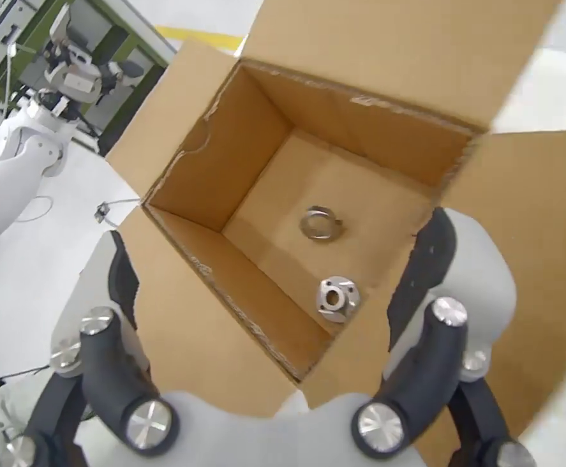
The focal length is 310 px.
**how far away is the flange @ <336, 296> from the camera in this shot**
approx. 38.1 cm

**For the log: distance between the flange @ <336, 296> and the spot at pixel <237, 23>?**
approx. 201.8 cm

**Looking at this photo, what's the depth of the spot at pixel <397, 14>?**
approx. 25.5 cm

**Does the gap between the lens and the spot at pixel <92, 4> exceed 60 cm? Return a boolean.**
true

